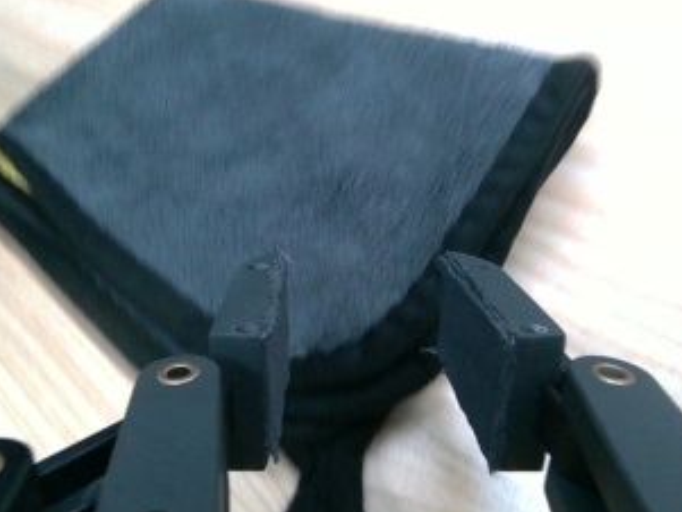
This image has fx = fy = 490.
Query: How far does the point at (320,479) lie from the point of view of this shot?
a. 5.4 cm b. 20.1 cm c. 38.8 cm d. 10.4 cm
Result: d.
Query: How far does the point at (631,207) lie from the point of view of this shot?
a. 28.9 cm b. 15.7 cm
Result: b.
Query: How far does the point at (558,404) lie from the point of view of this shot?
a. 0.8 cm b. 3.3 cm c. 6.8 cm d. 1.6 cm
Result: c.
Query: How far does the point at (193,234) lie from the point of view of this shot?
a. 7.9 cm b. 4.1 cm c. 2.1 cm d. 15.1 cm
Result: d.
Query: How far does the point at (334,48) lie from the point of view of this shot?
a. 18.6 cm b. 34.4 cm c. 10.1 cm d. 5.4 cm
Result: a.
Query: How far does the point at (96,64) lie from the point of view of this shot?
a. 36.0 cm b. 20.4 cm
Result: b.
